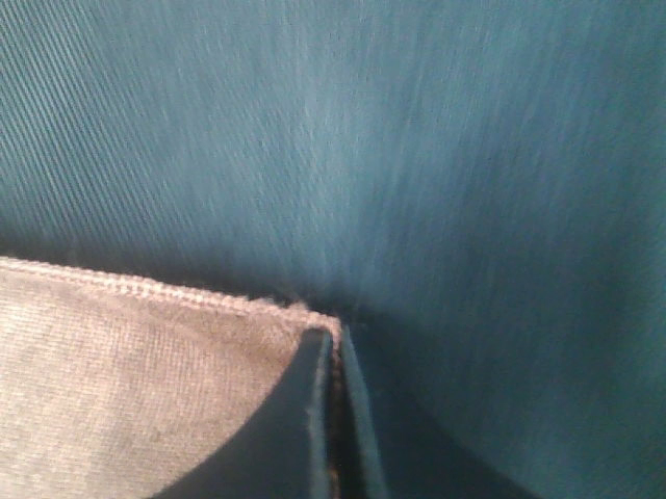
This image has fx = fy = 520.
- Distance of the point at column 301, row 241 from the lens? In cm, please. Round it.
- Depth: 13 centimeters.
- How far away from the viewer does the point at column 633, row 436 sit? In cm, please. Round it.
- The depth is 13 centimeters.
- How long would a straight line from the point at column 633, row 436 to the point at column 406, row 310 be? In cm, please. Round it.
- Roughly 6 centimeters in a straight line.
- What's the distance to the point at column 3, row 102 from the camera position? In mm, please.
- About 123 millimeters.
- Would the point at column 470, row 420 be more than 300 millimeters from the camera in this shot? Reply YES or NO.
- NO
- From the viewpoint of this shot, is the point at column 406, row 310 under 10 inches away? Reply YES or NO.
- YES
